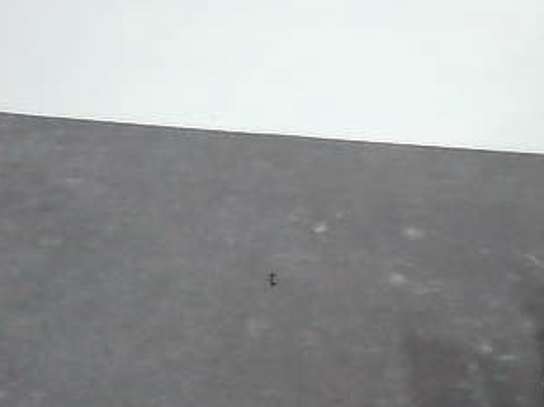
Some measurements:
distance from camera to the surface at column 77, row 391? No need to be exact. around 369 millimetres
distance from camera to the surface at column 198, row 128? No need to be exact. around 740 millimetres
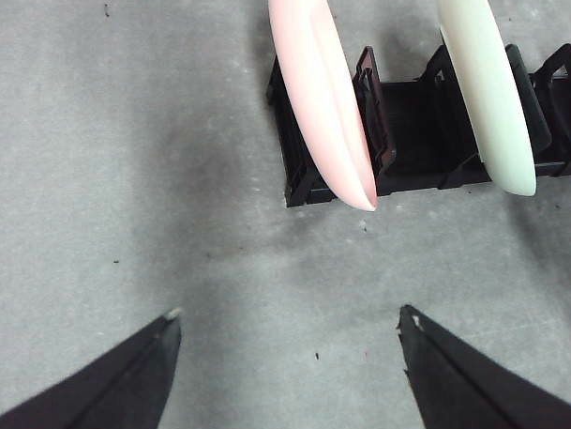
distance from camera to the surface at column 285, row 387? No need to be exact. around 339 millimetres
distance from camera to the surface at column 293, row 227? No need to be exact. around 383 millimetres
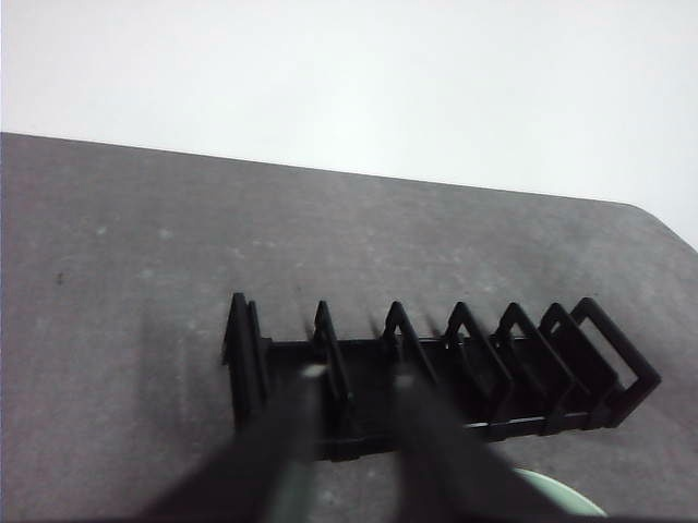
distance from camera to the surface at column 332, row 196? No need to be exact. around 742 millimetres
distance from camera to the surface at column 144, row 101? No need to be exact. around 657 millimetres
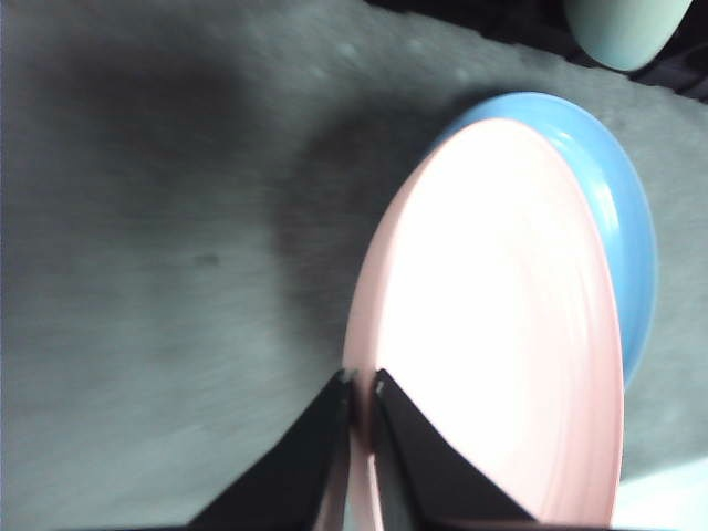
distance from camera to the surface at column 7, row 20? No need to be exact. around 189 millimetres
distance from camera to the surface at column 31, row 426? No need to be exact. around 189 millimetres
